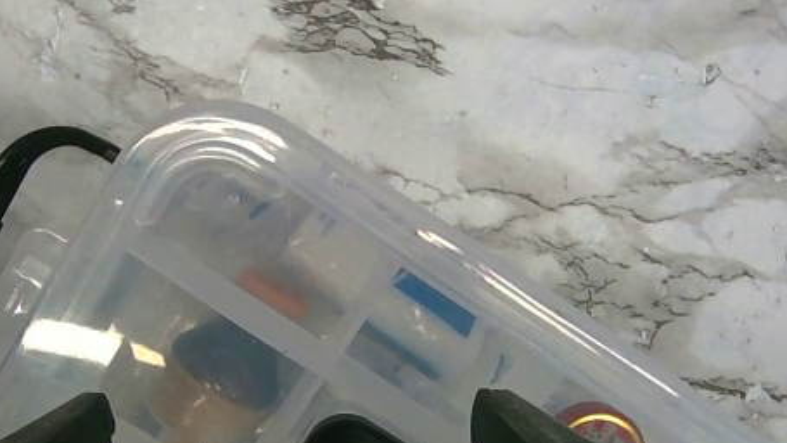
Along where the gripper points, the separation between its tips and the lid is 18mm.
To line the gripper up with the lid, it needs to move 8mm to the left.
